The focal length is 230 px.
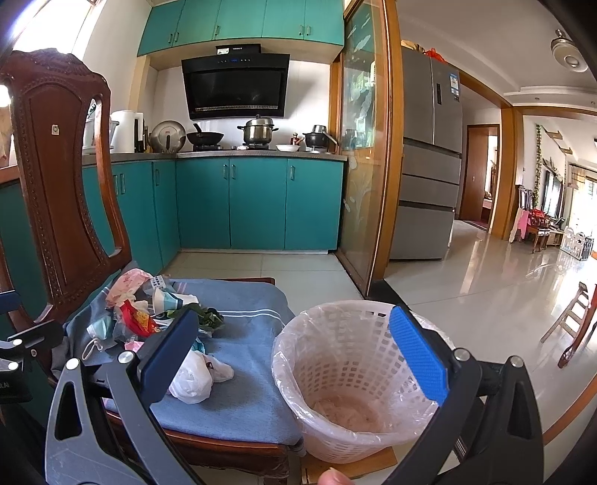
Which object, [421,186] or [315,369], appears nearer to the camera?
[315,369]

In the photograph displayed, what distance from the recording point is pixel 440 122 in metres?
1.41

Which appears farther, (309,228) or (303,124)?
(303,124)

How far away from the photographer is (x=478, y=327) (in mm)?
968

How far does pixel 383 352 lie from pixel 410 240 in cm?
154.2

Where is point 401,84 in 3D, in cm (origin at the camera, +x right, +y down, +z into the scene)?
(61.9, -92.4, 100.8)

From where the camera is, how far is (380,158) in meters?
1.10

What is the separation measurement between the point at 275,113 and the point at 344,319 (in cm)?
199.1

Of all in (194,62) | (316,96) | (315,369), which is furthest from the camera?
(316,96)

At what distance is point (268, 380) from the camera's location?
0.923 ft

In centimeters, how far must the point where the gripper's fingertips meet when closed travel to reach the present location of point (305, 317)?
24.9

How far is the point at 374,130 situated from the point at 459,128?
1.05 m

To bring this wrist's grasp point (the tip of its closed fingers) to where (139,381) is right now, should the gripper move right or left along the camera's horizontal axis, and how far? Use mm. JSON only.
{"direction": "left", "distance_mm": 56}

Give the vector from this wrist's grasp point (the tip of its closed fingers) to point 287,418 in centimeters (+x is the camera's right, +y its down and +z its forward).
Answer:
(-1.2, 18.6, 9.8)

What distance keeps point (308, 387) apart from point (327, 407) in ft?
0.30

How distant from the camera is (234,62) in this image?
4.548 feet

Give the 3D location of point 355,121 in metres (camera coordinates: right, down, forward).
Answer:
(0.434, -0.870, 1.463)

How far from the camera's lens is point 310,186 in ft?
5.50

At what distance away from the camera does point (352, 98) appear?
1474 mm

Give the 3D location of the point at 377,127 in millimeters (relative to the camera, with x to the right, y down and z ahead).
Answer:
(459, -647, 1120)

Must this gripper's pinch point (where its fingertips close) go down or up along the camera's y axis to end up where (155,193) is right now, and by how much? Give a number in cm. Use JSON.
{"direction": "up", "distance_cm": 34.3}

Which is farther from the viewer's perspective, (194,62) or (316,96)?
(316,96)

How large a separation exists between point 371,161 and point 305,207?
25.85 inches

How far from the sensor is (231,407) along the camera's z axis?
0.758 feet

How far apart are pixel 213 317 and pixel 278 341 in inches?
5.17

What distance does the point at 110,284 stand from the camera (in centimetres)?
42.1

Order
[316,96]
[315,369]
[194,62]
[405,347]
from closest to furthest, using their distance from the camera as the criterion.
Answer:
[405,347]
[315,369]
[194,62]
[316,96]
